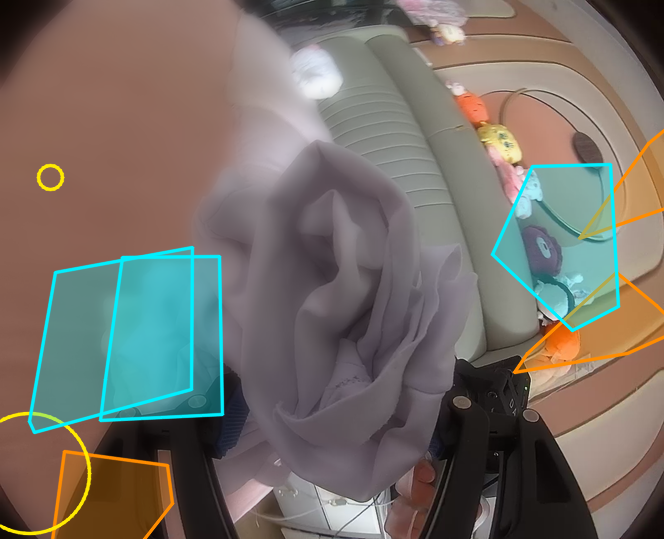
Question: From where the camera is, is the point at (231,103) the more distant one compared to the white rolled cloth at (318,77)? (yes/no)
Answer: no

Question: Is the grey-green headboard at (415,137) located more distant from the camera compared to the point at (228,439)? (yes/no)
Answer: yes

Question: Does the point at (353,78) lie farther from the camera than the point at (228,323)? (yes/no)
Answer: yes

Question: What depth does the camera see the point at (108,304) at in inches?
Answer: 6.2 inches

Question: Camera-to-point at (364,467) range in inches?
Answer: 2.8 inches

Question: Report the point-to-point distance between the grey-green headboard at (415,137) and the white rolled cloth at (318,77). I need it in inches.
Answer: 15.0 inches

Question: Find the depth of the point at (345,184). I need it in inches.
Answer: 3.4 inches

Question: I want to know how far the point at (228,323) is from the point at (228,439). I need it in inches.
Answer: 1.8 inches

